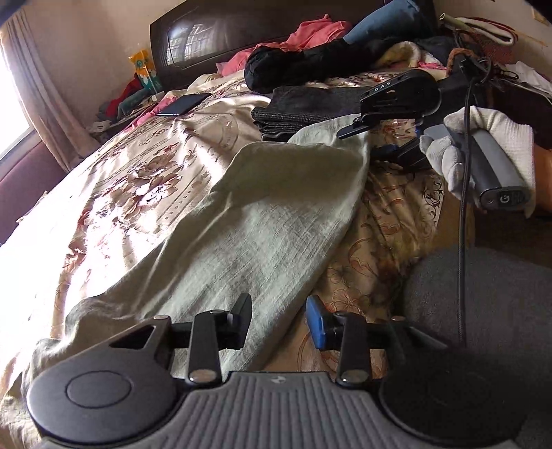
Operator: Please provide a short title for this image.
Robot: Garment Laid Out on a Bed
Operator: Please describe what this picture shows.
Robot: A greyish-green garment is spread out on a bed with a shiny floral cover, with piles of clothing behind it and a gloved hand operating a black gripping device at the right.
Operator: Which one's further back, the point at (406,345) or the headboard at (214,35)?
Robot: headboard at (214,35)
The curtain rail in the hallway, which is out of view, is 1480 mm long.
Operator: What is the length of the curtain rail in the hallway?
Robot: The curtain rail in the hallway is 1480 mm long.
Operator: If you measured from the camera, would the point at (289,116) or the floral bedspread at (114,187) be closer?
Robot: point at (289,116)
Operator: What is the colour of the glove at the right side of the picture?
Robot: White
